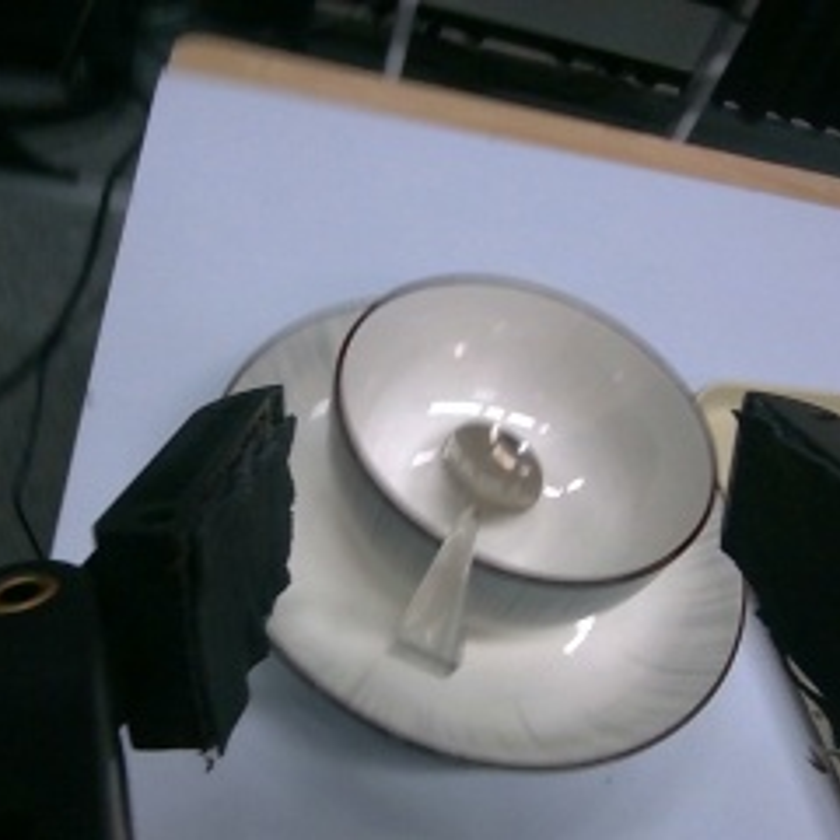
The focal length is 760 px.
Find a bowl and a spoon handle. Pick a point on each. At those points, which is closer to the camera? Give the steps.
Bowl: at (474, 348), depth ≈ 25.4 cm
Spoon handle: at (449, 572), depth ≈ 18.4 cm
Compare the depths: 18.4 < 25.4
Closer: spoon handle
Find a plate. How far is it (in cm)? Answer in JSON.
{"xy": [568, 691], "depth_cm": 22.3}
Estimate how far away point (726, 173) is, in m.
0.599
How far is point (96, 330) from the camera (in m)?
1.136
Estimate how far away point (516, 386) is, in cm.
26.2
